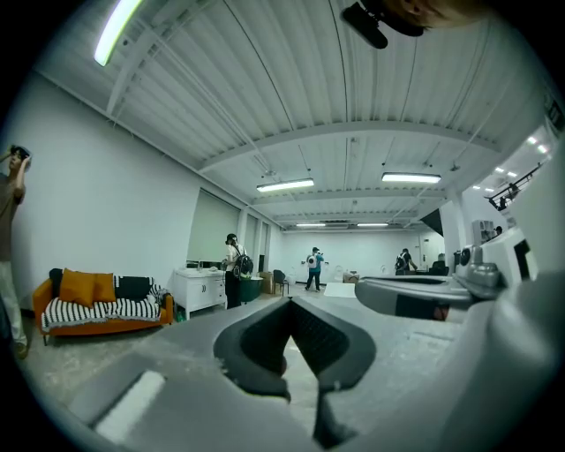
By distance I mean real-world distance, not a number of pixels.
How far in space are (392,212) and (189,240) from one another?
5.65 meters

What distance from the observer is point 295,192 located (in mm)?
3314

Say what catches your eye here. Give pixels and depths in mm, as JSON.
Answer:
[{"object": "white cabinet", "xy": [202, 289], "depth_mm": 1945}]

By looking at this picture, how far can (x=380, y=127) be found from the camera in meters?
1.13

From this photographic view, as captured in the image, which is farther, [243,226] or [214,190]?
[243,226]

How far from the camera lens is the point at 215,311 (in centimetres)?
214.3

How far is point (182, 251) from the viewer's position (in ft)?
6.77

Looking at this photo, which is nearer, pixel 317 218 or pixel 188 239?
pixel 188 239

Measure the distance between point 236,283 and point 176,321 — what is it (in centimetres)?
116.6

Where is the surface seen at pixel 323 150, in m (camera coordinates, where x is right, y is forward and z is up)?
(0.586, 1.867, 1.238)

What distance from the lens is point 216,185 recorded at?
287.9 cm

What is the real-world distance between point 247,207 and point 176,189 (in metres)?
2.22

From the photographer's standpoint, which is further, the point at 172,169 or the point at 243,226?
the point at 243,226

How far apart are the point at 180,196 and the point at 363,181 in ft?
11.94

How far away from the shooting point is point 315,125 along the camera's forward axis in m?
1.44

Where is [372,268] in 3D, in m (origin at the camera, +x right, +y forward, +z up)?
(3.396, 4.623, -1.564)

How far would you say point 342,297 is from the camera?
197.1 cm

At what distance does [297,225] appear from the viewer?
5433 millimetres
